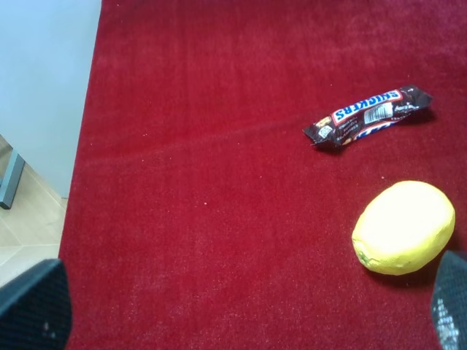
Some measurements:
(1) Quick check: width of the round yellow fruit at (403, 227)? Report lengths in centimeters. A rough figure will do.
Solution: 8 centimeters
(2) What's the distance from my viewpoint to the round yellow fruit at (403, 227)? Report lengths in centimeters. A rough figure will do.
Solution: 32 centimeters
